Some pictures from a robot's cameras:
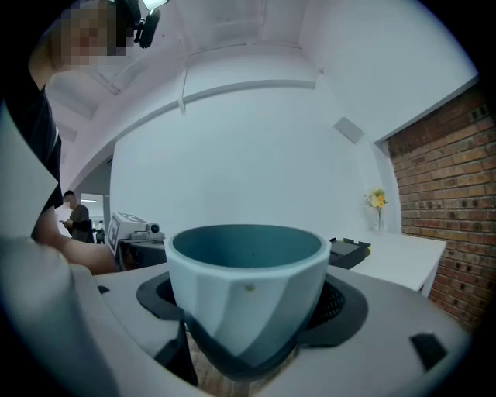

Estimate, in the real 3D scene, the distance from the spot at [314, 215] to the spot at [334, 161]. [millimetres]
415 millimetres
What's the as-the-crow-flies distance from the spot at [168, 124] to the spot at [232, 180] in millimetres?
751 millimetres
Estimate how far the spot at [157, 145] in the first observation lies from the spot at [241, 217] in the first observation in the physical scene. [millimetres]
870 millimetres
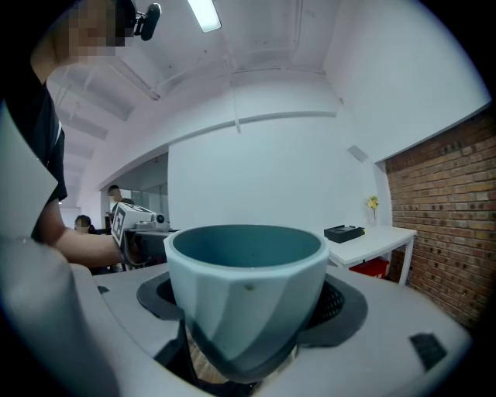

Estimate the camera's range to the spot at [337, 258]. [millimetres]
536 millimetres
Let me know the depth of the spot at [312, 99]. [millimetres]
1010 millimetres
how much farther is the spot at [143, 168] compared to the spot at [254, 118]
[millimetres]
2153 millimetres
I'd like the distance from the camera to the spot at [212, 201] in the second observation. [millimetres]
1182 millimetres
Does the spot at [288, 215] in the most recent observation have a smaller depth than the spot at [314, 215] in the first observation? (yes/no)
no
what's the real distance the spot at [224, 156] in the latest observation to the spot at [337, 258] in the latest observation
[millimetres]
1271 millimetres
